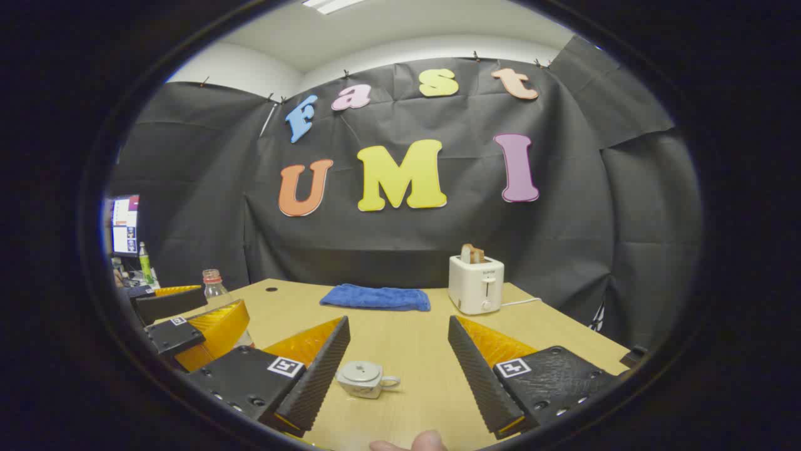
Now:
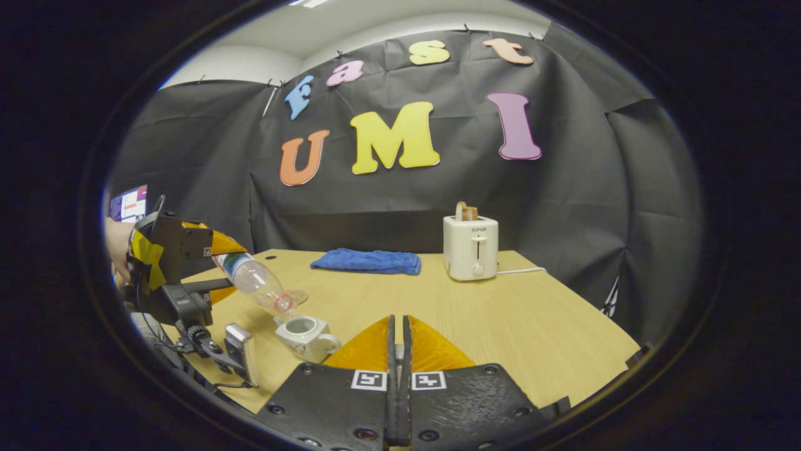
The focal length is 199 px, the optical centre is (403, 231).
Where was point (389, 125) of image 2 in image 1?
[397, 162]
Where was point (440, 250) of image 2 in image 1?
[445, 286]
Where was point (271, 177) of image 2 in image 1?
[269, 204]
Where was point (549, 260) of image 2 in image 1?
[542, 290]
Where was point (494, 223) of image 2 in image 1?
[501, 265]
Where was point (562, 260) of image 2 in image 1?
[554, 289]
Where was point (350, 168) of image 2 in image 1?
[355, 204]
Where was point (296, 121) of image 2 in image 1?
[297, 145]
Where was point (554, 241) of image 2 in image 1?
[546, 273]
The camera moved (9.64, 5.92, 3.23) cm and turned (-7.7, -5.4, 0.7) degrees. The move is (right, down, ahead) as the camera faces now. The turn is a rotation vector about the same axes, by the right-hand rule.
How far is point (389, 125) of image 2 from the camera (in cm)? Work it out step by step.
Match in image 1: (397, 162)
Lens distortion: too large to triangulate
Estimated depth ~ 70.1 cm
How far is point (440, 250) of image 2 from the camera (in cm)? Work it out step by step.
Match in image 1: (445, 286)
Lens distortion: too large to triangulate
Estimated depth ~ 72.6 cm
